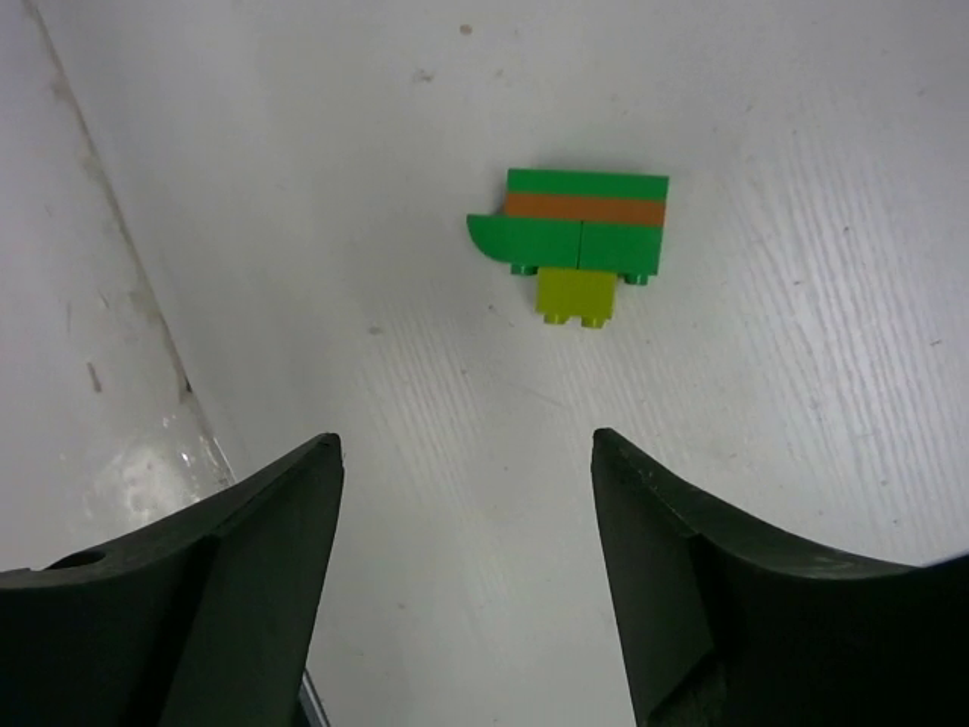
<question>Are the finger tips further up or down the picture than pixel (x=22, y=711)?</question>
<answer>In the picture, the finger tips appear further up.</answer>
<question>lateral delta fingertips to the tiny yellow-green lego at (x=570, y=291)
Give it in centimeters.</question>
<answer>3.9 cm right, roughly.</answer>
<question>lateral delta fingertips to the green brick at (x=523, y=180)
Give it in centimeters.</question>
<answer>2.0 cm right, roughly.</answer>
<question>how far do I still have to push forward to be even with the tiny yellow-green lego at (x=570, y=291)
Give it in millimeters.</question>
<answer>Something like 99 mm.</answer>
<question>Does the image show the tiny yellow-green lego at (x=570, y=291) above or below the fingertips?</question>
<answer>The tiny yellow-green lego at (x=570, y=291) appears above the fingertips in the image.</answer>
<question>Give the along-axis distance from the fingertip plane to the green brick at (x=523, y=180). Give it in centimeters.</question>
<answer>13.0 cm more.</answer>
